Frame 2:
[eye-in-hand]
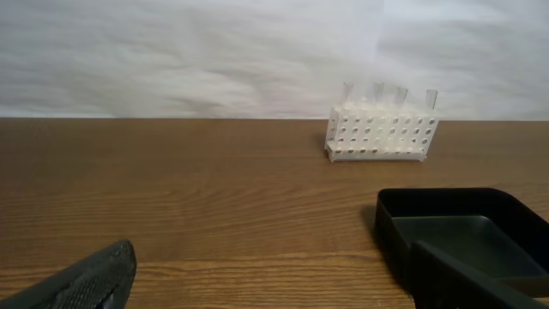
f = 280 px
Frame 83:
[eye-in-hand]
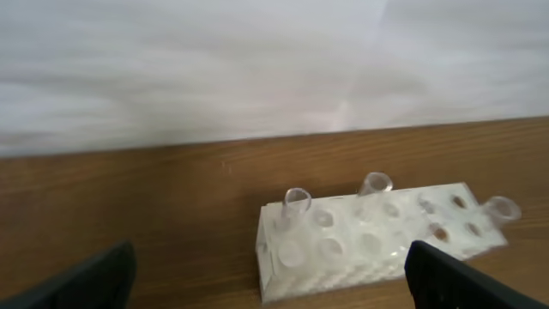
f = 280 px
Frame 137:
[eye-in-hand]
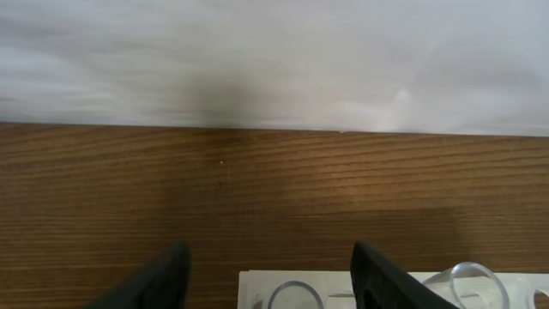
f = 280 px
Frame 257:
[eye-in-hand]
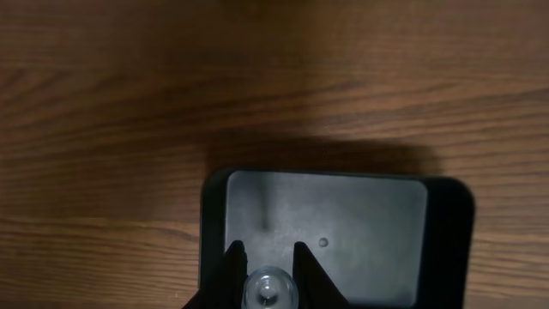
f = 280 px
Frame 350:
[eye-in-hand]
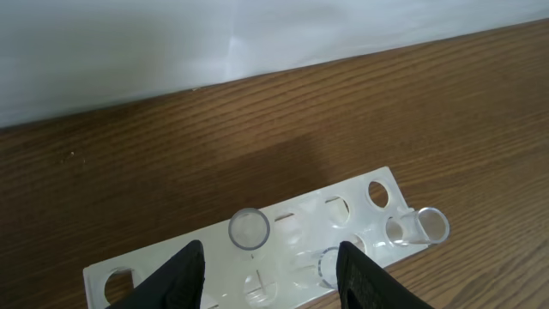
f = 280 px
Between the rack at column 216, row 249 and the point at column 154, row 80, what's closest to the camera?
the rack at column 216, row 249
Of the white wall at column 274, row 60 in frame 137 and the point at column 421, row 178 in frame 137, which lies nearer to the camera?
the white wall at column 274, row 60 in frame 137
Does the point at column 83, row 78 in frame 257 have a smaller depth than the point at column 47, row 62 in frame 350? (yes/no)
no
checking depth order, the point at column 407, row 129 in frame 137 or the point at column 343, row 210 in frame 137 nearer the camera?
the point at column 343, row 210 in frame 137
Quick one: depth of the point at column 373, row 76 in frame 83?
about 31.8 centimeters
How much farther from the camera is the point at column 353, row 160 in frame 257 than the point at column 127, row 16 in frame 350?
4.2 centimeters
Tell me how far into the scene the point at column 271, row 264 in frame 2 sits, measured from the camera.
about 29.9 centimeters
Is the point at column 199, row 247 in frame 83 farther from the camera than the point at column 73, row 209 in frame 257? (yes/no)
yes
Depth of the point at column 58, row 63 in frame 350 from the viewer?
about 19.5 centimeters
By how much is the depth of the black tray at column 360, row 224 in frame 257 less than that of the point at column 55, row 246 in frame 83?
3.9 centimeters
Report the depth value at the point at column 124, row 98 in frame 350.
about 25.1 centimeters
